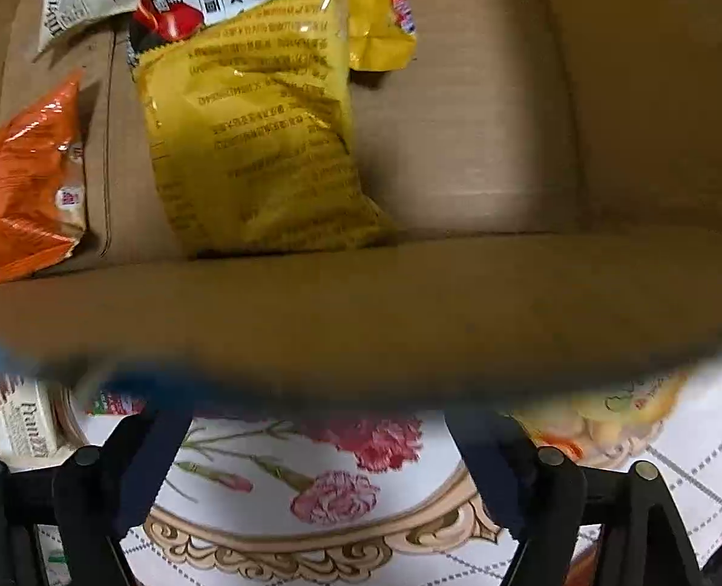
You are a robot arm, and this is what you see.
Question: Which lies at the greater depth: the cream packet at column 23, row 425 or the yellow noodle bag at column 259, row 123?
Answer: The cream packet.

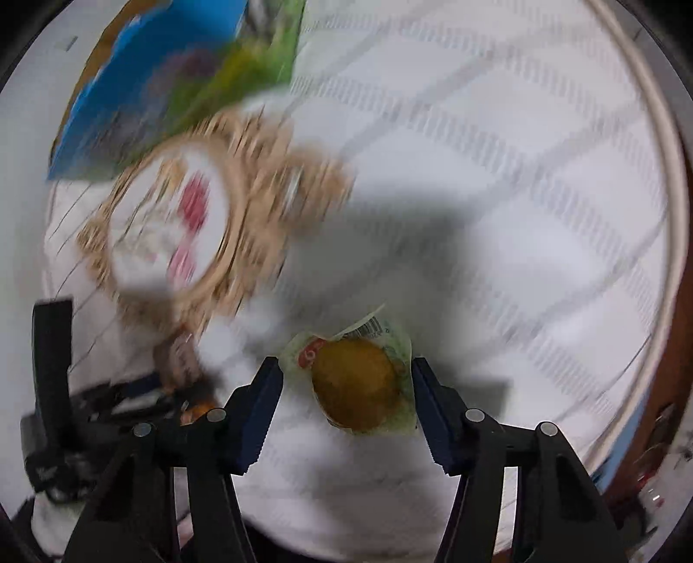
Question: Which lies at the greater depth: the spot at pixel column 127, row 329 or the spot at pixel column 568, row 267?
Answer: The spot at pixel column 127, row 329.

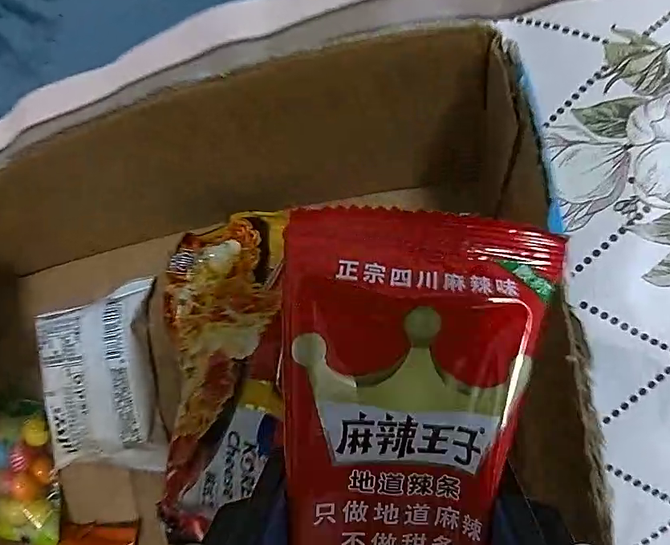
Question: Which lies at the greater depth: the candy bag at column 21, row 480 or the red spicy-strip pouch at column 406, row 456?
Answer: The candy bag.

